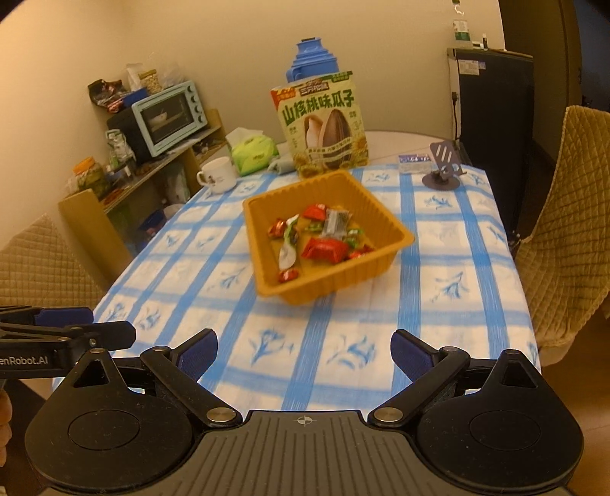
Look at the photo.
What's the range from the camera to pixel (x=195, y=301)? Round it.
0.46 m
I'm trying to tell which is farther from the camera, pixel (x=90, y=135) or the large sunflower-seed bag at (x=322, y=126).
pixel (x=90, y=135)
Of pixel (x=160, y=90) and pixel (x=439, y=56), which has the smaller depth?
pixel (x=439, y=56)
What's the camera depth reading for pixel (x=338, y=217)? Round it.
0.51 m
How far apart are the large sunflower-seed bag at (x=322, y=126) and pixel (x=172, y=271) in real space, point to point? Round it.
0.47 m
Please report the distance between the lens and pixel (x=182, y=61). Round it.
1.19 m
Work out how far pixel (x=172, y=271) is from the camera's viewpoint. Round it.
0.54 m
